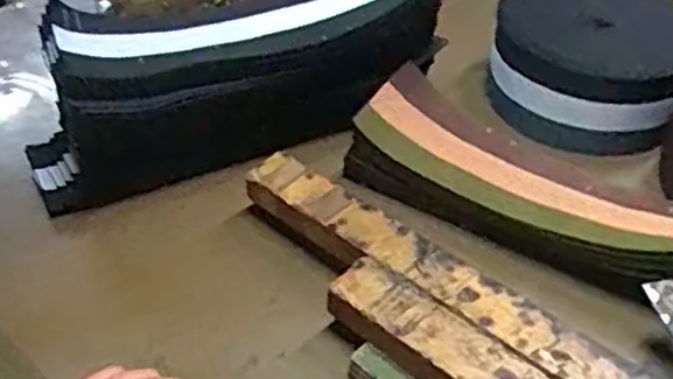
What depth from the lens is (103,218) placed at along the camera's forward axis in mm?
608

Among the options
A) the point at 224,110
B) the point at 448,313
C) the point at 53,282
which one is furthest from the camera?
the point at 224,110

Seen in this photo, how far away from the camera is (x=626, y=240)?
540 mm

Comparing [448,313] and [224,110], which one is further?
[224,110]

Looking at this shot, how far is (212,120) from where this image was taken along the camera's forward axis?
0.622 meters

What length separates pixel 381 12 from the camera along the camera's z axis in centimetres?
63.1

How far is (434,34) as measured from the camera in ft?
2.185

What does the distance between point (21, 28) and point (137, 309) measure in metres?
0.410

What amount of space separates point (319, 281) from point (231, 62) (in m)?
0.174

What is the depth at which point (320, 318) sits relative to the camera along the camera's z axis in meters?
0.535

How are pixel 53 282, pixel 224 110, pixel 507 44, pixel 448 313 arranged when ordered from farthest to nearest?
pixel 507 44
pixel 224 110
pixel 53 282
pixel 448 313

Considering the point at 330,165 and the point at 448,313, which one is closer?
the point at 448,313

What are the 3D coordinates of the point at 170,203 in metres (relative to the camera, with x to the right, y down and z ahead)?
(-0.125, 0.011, 0.617)

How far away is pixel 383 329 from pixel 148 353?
0.148 meters

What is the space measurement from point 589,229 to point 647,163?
0.436 feet

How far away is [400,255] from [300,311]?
0.076 metres

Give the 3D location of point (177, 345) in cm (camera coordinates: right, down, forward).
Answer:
(-9.9, 9.8, 51.5)

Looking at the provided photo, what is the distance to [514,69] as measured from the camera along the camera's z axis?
0.678 meters

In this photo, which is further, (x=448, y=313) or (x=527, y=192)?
(x=527, y=192)

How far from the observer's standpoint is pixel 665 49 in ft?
2.101

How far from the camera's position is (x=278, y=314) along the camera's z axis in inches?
21.15

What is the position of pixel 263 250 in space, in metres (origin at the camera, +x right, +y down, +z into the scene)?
(-0.052, 0.043, 0.583)

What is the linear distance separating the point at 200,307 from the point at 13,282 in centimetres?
13.9
